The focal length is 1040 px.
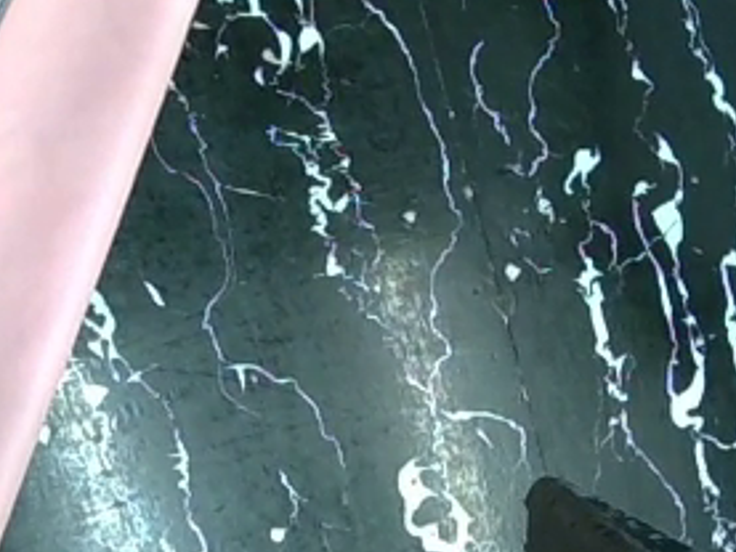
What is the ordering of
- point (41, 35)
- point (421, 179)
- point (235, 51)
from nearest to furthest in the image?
point (41, 35)
point (235, 51)
point (421, 179)

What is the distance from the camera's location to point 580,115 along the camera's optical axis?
1.413ft

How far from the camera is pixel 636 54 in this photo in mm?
446

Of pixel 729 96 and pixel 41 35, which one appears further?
pixel 729 96

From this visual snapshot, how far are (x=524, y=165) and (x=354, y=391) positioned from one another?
0.11m

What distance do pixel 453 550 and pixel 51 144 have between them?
20.9cm

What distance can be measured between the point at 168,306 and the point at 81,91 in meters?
0.08

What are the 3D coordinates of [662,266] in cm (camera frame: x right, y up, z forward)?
(12.0, 0.3, 44.6)

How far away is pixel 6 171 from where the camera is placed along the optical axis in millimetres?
322

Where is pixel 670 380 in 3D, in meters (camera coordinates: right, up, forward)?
(0.124, -0.044, 0.445)

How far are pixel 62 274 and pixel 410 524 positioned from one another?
158 millimetres

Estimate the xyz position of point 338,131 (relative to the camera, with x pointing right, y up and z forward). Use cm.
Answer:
(-1.1, 5.2, 38.1)

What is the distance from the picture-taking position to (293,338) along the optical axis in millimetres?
368

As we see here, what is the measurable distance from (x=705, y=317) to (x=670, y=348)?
23 millimetres

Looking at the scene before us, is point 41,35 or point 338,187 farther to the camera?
point 338,187

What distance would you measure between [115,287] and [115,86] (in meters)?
0.07

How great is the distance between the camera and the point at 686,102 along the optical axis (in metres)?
0.46

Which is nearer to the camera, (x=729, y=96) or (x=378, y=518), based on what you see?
(x=378, y=518)

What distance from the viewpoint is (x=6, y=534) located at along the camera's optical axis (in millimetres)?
317

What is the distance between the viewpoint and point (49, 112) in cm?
32.9

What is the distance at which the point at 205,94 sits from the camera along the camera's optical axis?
0.36m

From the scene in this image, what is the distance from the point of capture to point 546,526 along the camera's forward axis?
0.15 metres

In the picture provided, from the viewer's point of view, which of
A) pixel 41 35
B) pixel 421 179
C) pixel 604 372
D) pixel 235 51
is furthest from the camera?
pixel 604 372
